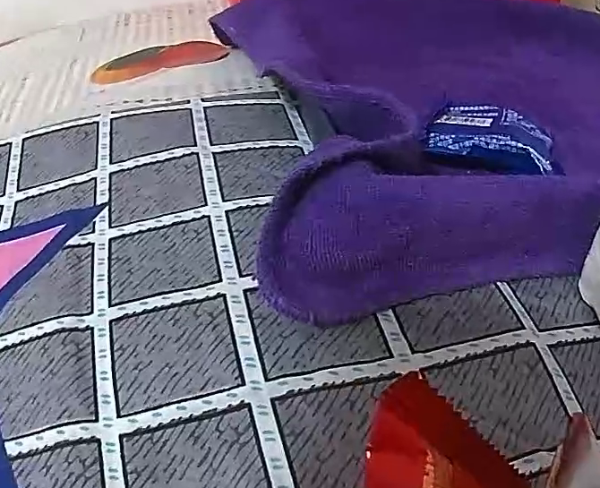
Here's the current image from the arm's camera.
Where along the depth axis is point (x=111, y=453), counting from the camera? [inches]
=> 5.1 inches
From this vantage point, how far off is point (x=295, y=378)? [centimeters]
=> 14.4 centimeters
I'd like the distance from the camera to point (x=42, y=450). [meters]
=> 0.129 meters
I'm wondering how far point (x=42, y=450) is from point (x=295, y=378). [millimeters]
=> 73 millimeters
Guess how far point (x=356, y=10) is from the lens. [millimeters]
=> 294 millimeters
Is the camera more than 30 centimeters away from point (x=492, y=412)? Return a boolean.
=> false
